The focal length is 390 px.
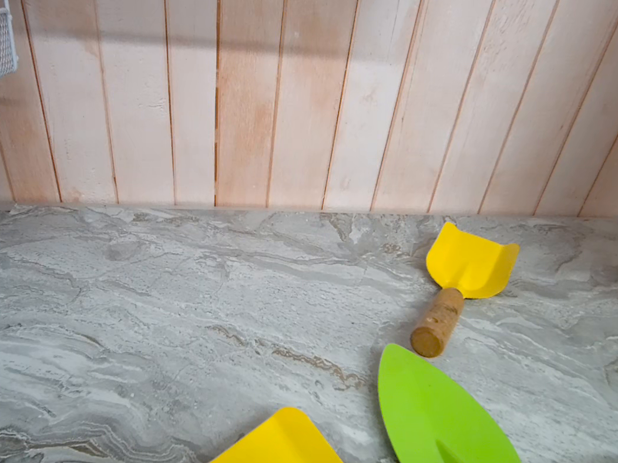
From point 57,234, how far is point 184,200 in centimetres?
14.4

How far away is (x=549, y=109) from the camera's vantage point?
1.726 ft

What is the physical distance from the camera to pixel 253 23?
398 millimetres

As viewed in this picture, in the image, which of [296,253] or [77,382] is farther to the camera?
[296,253]

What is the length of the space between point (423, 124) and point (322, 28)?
160 millimetres

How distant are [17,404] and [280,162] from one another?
34.2cm

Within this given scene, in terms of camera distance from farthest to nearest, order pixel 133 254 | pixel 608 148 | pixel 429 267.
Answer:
pixel 608 148, pixel 429 267, pixel 133 254

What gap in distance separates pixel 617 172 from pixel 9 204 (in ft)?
2.40

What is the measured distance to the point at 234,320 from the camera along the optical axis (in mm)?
296

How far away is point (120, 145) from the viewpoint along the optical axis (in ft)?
1.33

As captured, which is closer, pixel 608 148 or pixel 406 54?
pixel 406 54

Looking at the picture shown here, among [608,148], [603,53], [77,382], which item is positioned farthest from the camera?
[608,148]

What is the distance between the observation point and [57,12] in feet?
1.14

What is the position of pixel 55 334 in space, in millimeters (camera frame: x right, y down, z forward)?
(-181, 69, 251)

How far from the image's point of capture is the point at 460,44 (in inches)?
18.52

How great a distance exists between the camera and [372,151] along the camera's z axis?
49.8cm

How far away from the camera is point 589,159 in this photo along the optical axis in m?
0.57

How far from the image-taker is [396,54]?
45.8cm

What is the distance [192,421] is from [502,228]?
41.0 cm

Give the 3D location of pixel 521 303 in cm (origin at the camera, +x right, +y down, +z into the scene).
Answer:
(18.3, 6.1, 38.1)

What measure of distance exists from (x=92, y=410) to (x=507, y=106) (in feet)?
1.70

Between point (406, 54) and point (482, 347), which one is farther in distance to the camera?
point (406, 54)

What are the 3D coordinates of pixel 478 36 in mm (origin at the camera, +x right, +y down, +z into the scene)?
(173, -191, 472)
